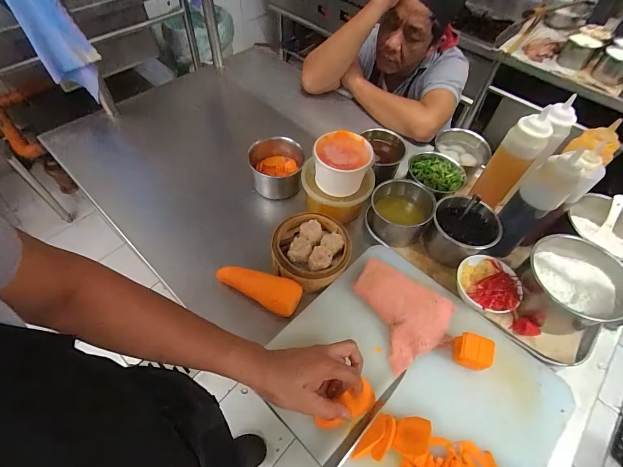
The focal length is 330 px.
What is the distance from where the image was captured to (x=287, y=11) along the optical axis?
2290mm

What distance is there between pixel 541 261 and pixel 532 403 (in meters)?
0.251

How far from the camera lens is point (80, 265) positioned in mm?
354

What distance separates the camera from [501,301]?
55.5 centimetres

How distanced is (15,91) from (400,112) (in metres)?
1.860

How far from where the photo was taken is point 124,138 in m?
0.857

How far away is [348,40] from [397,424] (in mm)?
863

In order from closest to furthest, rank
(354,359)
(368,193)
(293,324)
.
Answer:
(354,359) < (293,324) < (368,193)

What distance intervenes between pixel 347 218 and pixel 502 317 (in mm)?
347

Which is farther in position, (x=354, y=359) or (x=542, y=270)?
(x=542, y=270)

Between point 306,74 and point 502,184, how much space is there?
0.600 m

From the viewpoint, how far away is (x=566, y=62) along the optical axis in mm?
1271

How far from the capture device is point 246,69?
3.330 feet

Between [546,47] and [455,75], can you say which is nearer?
[455,75]

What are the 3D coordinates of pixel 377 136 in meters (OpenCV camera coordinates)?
(0.153, -0.223, 0.750)

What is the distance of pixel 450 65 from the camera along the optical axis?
3.207ft

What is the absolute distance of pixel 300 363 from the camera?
1.366ft

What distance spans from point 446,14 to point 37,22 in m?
0.895

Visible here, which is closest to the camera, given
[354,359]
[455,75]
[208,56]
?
[354,359]

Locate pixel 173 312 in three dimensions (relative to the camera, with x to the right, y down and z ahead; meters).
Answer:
(-0.172, 0.098, 0.404)

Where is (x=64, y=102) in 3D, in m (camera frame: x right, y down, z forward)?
(-1.245, -0.659, 1.641)

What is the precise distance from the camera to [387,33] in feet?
2.978

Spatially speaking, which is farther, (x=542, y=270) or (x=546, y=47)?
(x=546, y=47)
